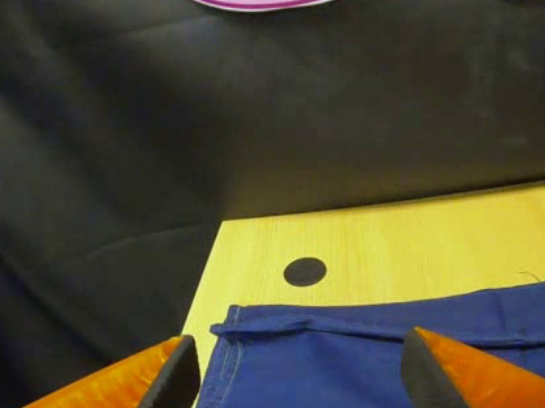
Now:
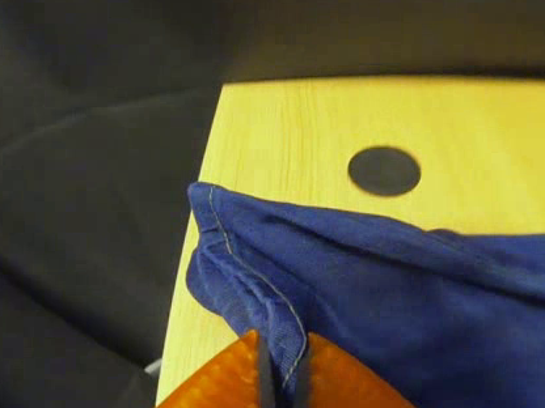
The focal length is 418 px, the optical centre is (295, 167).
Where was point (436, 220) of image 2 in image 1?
[327, 299]
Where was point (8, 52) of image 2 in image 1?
[86, 199]
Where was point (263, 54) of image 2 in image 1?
[244, 202]
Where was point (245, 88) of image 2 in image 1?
[235, 223]
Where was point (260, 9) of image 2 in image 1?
[231, 178]
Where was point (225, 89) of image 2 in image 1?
[223, 224]
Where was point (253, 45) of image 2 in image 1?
[236, 197]
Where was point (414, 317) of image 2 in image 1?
[286, 343]
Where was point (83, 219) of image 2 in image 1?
[136, 303]
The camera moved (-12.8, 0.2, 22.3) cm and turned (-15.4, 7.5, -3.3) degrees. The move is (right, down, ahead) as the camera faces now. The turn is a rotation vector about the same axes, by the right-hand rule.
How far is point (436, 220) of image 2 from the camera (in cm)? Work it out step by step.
In image 1: (327, 299)
Lens distortion: too large to triangulate
Depth by eye ≈ 26.2 cm
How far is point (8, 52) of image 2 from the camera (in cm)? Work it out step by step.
In image 1: (86, 199)
Lens distortion: too large to triangulate
Depth by eye ≈ 30.3 cm
